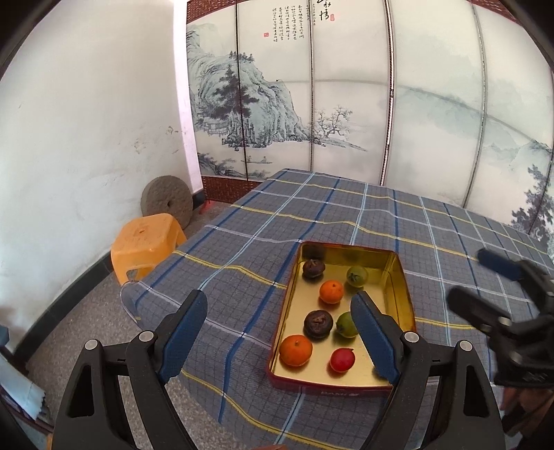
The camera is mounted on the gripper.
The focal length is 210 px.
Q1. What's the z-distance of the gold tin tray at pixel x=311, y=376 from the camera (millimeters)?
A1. 218 mm.

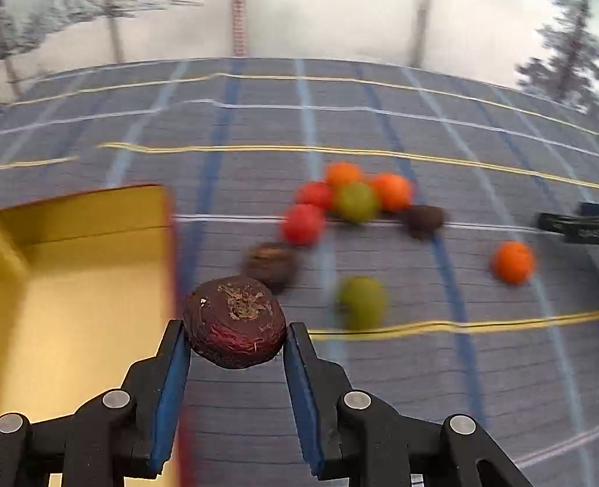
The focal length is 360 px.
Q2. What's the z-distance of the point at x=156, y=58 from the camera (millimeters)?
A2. 969 mm.

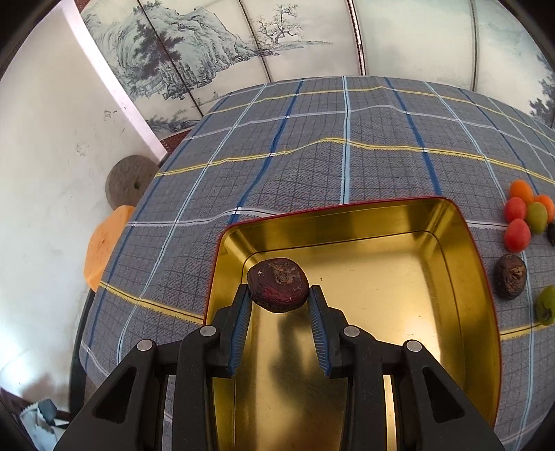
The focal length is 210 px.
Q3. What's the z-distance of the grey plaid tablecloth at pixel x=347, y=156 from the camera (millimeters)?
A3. 227 mm.

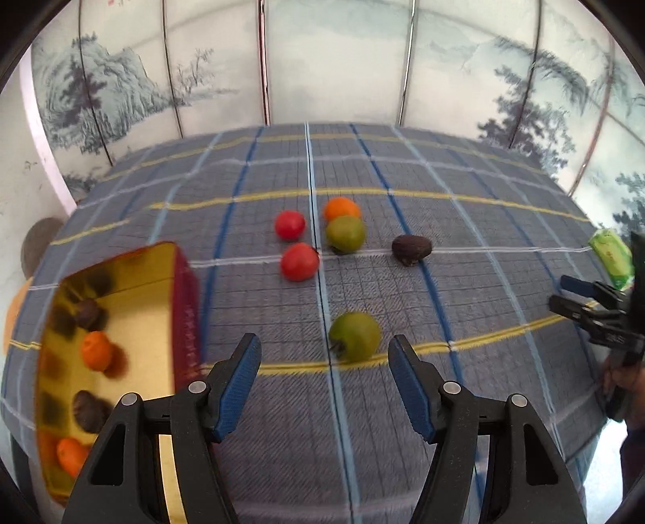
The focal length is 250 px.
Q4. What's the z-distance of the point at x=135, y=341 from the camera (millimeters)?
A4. 173 mm.

